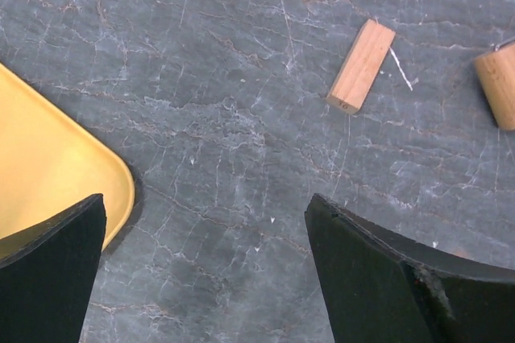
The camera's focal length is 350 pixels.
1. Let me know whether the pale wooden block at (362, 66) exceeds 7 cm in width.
No.
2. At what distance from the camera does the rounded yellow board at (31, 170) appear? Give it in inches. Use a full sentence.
From where the picture was taken, the rounded yellow board at (31, 170) is about 9.8 in away.
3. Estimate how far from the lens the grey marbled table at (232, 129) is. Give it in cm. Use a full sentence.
The distance between the lens and the grey marbled table at (232, 129) is 26.5 cm.
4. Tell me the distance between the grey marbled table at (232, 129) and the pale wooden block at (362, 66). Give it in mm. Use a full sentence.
The Euclidean distance from the grey marbled table at (232, 129) to the pale wooden block at (362, 66) measures 111 mm.
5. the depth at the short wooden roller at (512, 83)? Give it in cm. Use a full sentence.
The camera is separated from the short wooden roller at (512, 83) by 25.1 cm.
